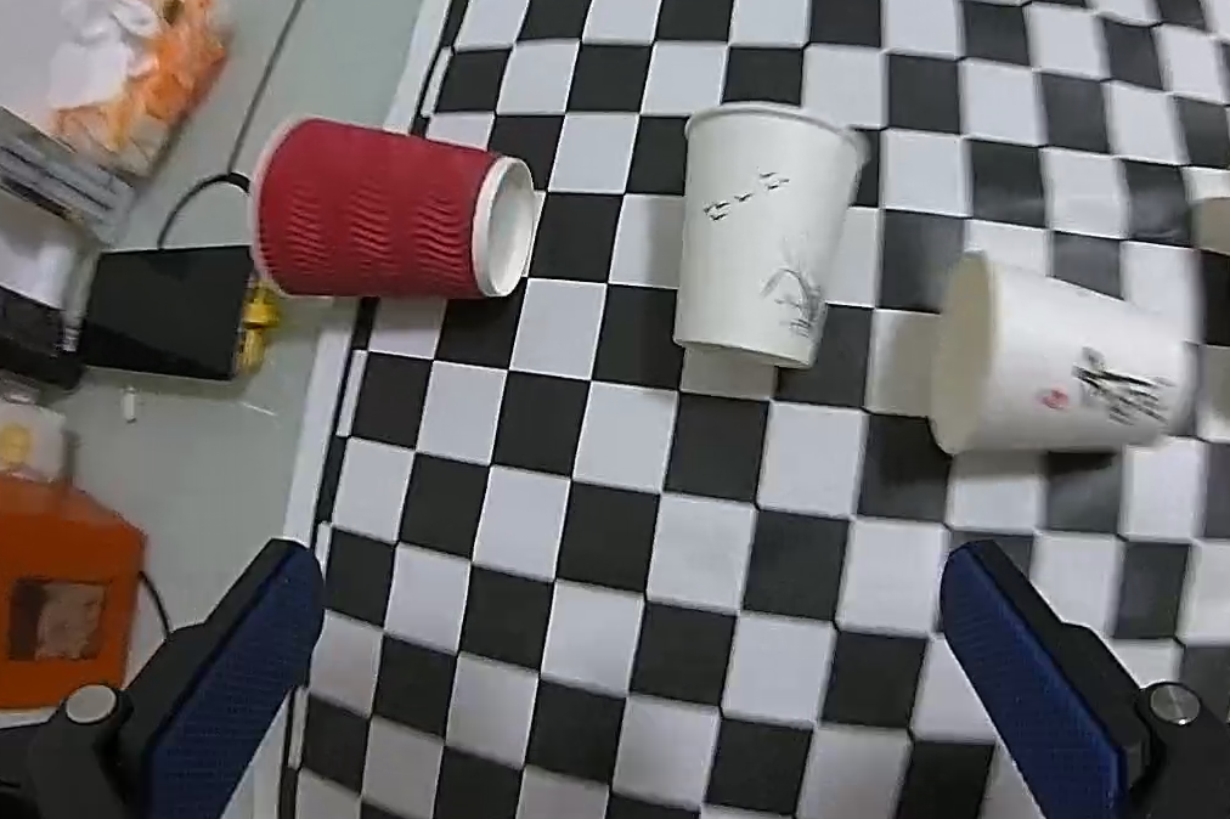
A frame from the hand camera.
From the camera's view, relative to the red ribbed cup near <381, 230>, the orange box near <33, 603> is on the left.
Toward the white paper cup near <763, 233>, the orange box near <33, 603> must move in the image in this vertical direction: up.
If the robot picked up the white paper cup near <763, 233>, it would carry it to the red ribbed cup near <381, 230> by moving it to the left in the frame.
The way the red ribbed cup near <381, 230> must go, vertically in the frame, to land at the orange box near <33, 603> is down.
